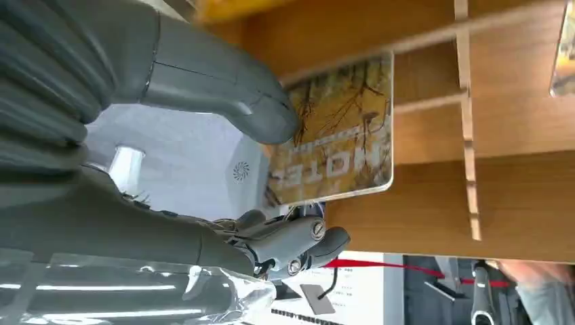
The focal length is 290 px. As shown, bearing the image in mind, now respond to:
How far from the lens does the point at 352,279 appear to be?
530.6cm

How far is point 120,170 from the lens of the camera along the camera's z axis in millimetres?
2748

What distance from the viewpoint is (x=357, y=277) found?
17.331ft

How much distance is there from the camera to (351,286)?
5273mm

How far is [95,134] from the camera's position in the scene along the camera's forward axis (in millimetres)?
2466

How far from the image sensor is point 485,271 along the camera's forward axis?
164.3 cm

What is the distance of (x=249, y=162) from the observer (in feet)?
4.344
